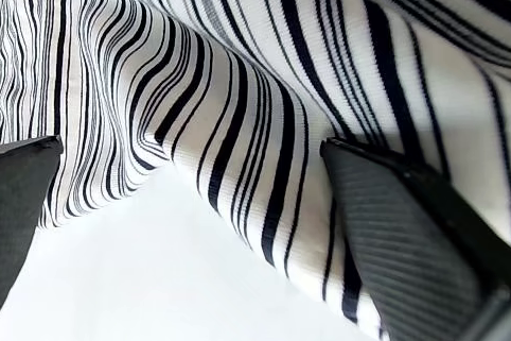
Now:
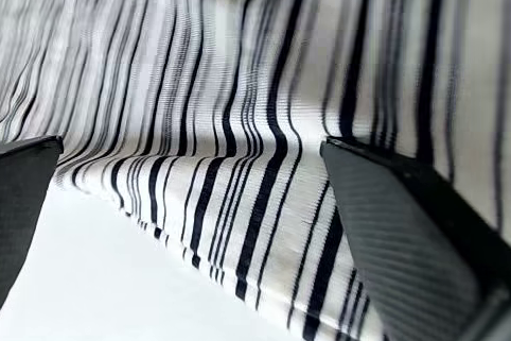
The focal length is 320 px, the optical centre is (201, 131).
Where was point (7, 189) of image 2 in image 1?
on the gripper
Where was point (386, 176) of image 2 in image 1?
on the gripper
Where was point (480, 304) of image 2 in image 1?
on the gripper
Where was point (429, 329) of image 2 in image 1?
on the gripper
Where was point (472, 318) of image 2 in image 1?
on the gripper
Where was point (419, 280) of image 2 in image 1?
on the gripper
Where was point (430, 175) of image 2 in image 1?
on the gripper
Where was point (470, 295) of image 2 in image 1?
on the gripper
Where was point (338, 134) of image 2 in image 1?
moved
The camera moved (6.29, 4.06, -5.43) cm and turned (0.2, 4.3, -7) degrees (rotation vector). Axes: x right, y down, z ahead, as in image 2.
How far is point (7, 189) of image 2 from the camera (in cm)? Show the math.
In image 1: it moves with the camera, so can't triangulate
Depth by eye ~ 7.3 cm
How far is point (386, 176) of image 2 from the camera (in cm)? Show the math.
In image 1: it moves with the camera, so can't triangulate
Depth by eye ~ 6.7 cm
